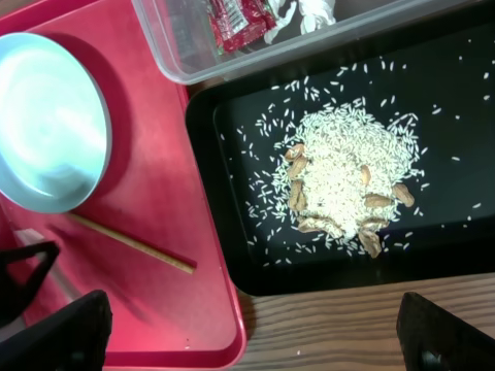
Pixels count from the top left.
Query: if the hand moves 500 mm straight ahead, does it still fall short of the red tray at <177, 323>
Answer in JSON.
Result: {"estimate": false}
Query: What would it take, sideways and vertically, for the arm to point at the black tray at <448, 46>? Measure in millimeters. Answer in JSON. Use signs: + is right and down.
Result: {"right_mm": 146, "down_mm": -62}
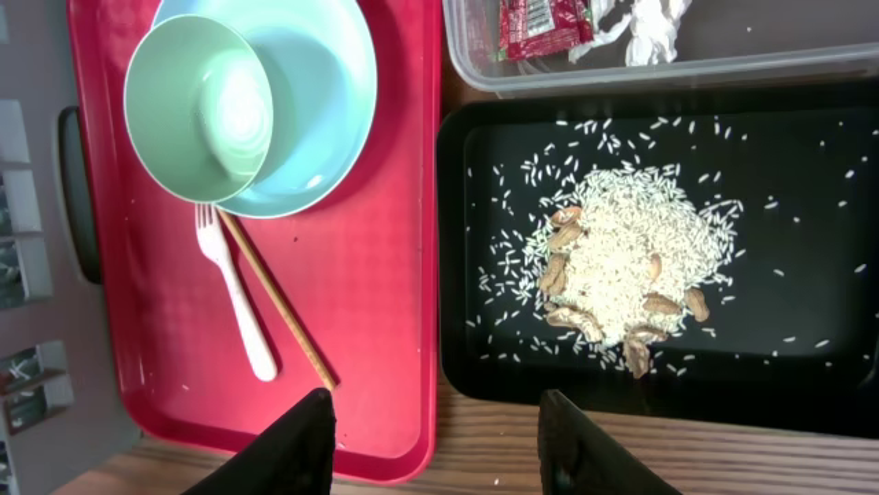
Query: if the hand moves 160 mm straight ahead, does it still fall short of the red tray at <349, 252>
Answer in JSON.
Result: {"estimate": true}
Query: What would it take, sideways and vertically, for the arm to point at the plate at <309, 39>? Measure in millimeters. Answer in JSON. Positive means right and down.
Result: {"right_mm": -89, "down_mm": -74}
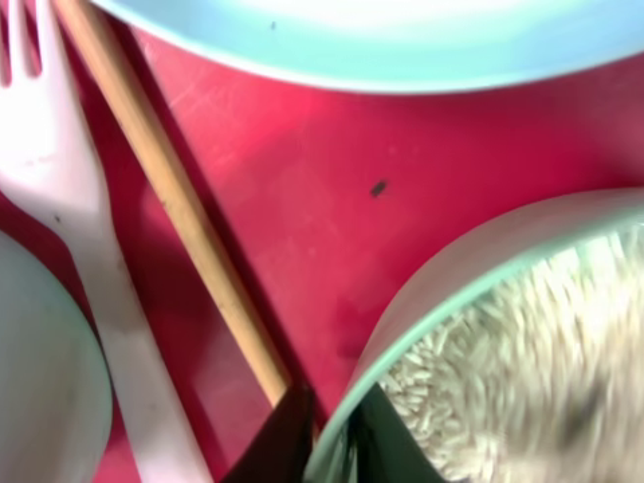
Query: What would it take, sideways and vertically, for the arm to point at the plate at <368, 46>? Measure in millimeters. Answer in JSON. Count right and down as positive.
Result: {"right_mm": 6, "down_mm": -71}
